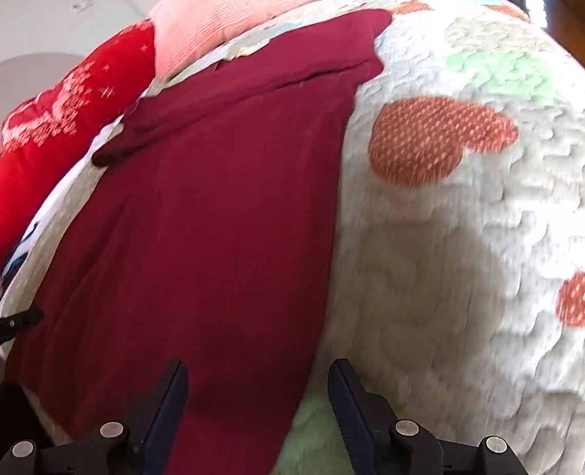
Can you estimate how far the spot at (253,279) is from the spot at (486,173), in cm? 13.6 cm
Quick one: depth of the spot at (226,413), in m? 0.124 m
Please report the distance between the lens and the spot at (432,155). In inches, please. 6.5 in
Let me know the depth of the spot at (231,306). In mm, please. 158 mm
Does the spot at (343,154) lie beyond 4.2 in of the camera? yes
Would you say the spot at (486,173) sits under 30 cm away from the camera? yes
